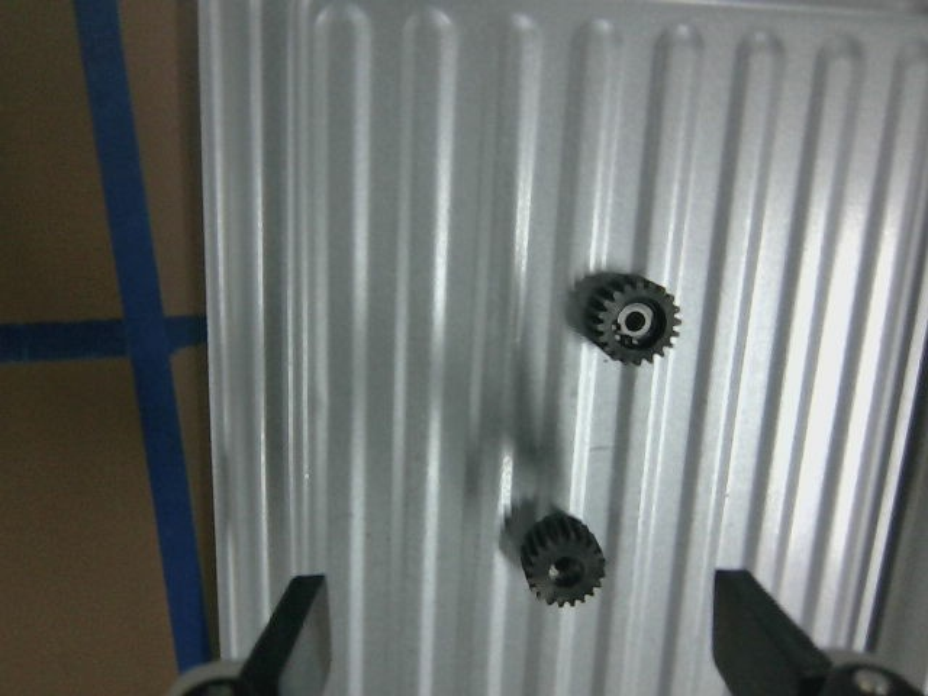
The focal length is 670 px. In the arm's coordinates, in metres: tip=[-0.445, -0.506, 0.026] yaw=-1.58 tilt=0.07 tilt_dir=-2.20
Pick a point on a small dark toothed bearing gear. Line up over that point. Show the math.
Small dark toothed bearing gear: pixel (561, 554)
Going straight down, the gripper lands at: (502, 532)
Gap right in the image ≈ 0.015 m
Gap up in the image ≈ -0.001 m
Image right, in the arm's axes = (cos(yaw), sin(yaw)) = (cos(-1.58), sin(-1.58)) = (-0.009, -1.000)
Image up, in the arm's axes = (-sin(yaw), cos(yaw)) = (1.000, -0.009)
Move = gap right × image right + gap up × image up = 0.015 × (-0.009, -1.000) + (-0.001) × (1.000, -0.009) = (-0.001, -0.015) m
Target = tip + move = (-0.445, -0.506) + (-0.001, -0.015) = (-0.446, -0.521) m
Length of the move = √((-0.001)² + (-0.015)²) = 0.015 m
Already lined up (within 0.02 m)? 0.015 < 0.02, so yes
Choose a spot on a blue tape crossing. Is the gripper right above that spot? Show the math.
Blue tape crossing: pixel (176, 514)
Going straight down, the gripper lands at: (502, 532)
Gap right in the image ≈ -0.091 m
Gap up in the image ≈ 0.009 m
Image right, in the arm's axes = (cos(yaw), sin(yaw)) = (cos(-1.58), sin(-1.58)) = (-0.009, -1.000)
Image up, in the arm's axes = (-sin(yaw), cos(yaw)) = (1.000, -0.009)
Move = gap right × image right + gap up × image up = -0.091 × (-0.009, -1.000) + 0.009 × (1.000, -0.009) = (0.010, 0.091) m
Target = tip + move = (-0.445, -0.506) + (0.010, 0.091) = (-0.435, -0.415) m
Length of the move = √(0.010² + 0.091²) = 0.092 m
Lined up (within 0.02 m)? 0.092 ≥ 0.02, so no
